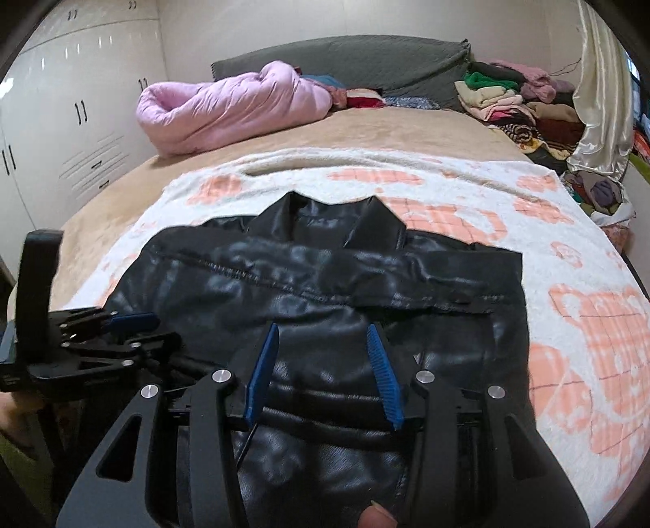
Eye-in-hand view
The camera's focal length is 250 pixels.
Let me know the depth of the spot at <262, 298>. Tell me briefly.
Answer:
The spot at <262, 298> sits about 20.4 centimeters away.
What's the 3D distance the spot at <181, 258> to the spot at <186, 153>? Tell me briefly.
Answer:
roughly 96.8 centimeters
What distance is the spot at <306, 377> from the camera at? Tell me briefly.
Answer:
Maybe 14.4 centimeters.
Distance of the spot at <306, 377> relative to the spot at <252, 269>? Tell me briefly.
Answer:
About 11.7 centimeters, straight-line.
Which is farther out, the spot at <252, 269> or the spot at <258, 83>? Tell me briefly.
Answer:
The spot at <258, 83> is farther.
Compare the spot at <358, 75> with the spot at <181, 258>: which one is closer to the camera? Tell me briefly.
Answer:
The nearer one is the spot at <181, 258>.
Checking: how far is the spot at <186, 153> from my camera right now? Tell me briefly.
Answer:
The spot at <186, 153> sits about 92.5 centimeters away.
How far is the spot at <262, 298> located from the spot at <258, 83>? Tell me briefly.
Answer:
That's roughly 98.1 centimeters.
